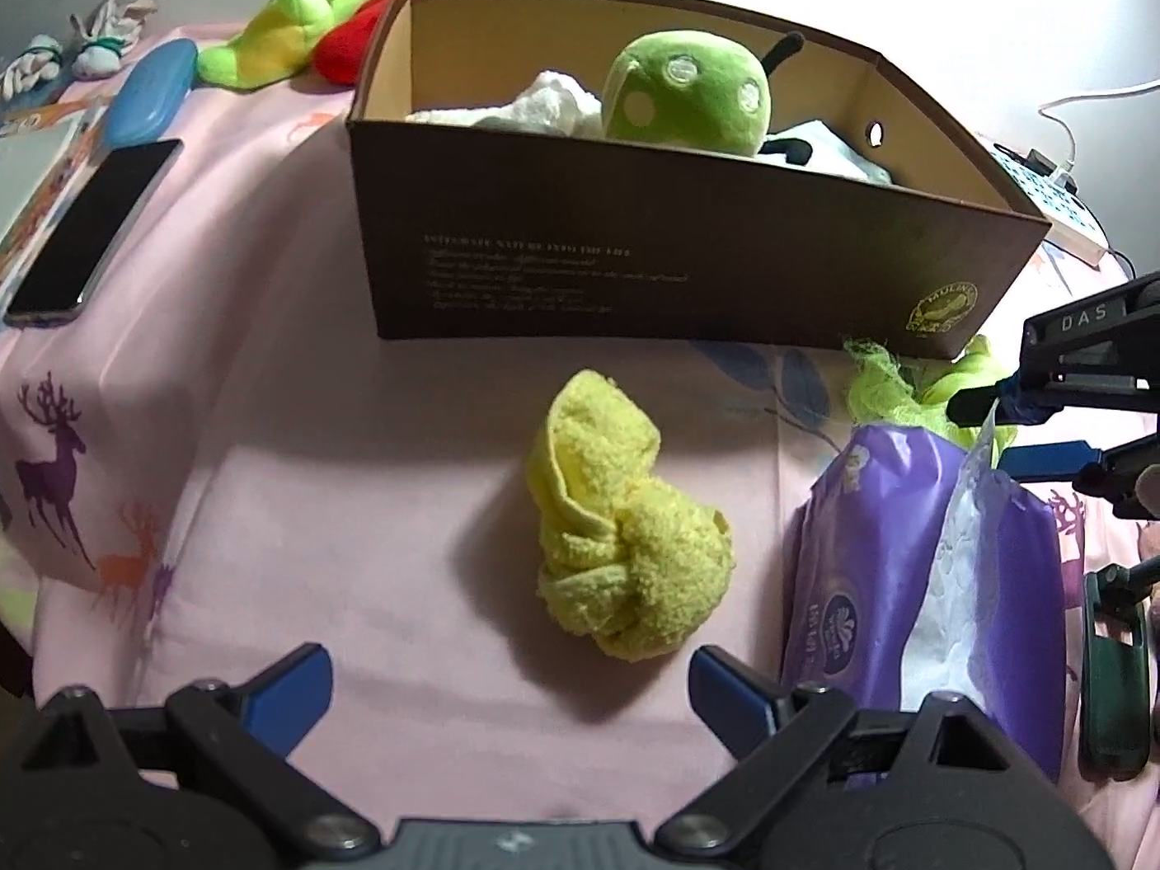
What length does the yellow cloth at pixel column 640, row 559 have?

around 81 millimeters

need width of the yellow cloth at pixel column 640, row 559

around 53 millimeters

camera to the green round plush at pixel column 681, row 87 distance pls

around 202 millimeters

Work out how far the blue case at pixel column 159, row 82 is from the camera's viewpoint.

around 357 millimeters

